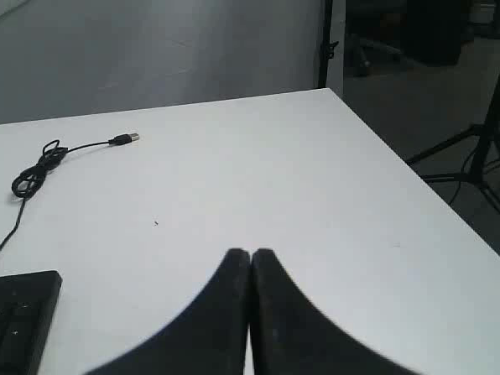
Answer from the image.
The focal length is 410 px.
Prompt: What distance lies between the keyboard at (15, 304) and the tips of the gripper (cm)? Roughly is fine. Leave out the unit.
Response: 25

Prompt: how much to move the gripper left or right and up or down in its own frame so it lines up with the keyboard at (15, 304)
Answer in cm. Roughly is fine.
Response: left 17 and down 11

